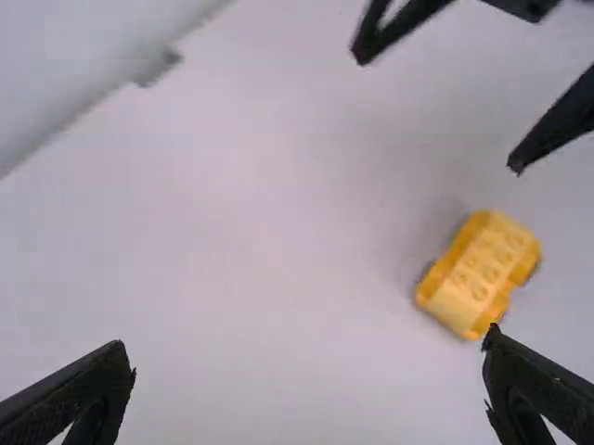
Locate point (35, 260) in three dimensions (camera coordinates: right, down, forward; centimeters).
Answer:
(-24.6, 3.2, 32.7)

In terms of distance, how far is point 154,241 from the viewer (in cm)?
32.3

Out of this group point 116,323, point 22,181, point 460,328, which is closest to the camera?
point 460,328

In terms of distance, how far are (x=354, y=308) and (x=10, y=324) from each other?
28.8 cm

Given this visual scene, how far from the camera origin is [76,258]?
12.76 inches

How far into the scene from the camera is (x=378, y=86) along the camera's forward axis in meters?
0.375

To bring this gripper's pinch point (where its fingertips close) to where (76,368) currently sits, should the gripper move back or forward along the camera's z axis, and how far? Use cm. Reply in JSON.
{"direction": "back", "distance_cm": 2.0}

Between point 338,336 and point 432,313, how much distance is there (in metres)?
0.071

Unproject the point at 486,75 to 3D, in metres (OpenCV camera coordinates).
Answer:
(0.186, -0.154, 0.367)

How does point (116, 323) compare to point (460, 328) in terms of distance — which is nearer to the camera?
point (460, 328)

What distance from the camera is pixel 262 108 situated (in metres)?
0.377

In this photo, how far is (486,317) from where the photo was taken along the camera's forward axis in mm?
240

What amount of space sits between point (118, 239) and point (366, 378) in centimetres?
24.5

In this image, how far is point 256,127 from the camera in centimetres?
36.8

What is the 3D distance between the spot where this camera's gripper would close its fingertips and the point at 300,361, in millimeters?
186

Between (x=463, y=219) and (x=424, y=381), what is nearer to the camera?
(x=424, y=381)

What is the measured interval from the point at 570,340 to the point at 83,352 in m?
0.369

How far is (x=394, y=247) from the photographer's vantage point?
299mm

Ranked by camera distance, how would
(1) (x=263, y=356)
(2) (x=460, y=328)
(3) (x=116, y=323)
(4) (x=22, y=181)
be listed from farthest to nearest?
(4) (x=22, y=181)
(3) (x=116, y=323)
(1) (x=263, y=356)
(2) (x=460, y=328)

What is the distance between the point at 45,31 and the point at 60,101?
0.247ft

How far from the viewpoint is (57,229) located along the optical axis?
33.9cm

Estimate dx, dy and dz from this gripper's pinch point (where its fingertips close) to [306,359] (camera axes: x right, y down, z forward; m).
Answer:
(0.001, 0.065, 0.174)

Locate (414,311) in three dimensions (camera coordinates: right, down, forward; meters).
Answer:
(0.083, 0.066, 0.276)

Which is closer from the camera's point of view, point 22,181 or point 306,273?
point 306,273

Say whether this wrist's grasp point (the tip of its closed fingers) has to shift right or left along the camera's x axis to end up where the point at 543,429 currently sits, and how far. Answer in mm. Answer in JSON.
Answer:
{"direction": "right", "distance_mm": 52}

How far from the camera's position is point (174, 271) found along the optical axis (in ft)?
1.015

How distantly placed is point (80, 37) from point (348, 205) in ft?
1.162
